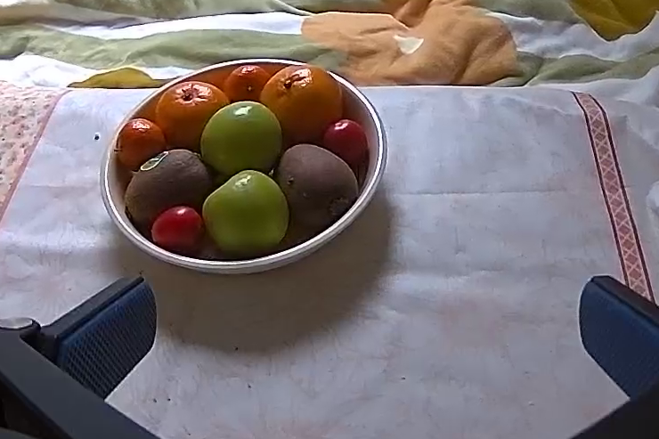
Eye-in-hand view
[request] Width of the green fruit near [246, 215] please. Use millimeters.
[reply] 52
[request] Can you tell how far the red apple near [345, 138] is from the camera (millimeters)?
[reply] 456
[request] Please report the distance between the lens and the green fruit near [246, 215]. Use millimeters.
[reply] 398
